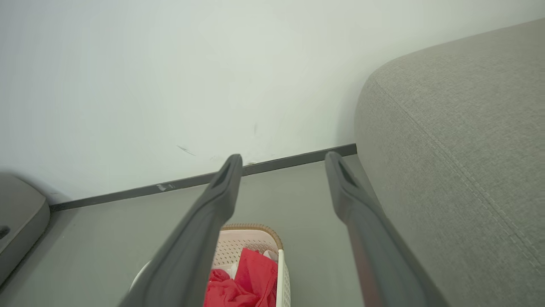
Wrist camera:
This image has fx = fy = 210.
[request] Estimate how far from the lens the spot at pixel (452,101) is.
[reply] I'd say 256 mm.
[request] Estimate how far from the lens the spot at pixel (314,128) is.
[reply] I'd say 631 mm.
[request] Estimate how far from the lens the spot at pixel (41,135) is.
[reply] I'd say 672 mm.
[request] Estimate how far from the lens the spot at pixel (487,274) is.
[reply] I'd say 172 mm.
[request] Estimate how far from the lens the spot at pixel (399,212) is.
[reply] I'd say 321 mm.
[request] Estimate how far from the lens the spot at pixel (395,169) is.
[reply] I'd say 313 mm.
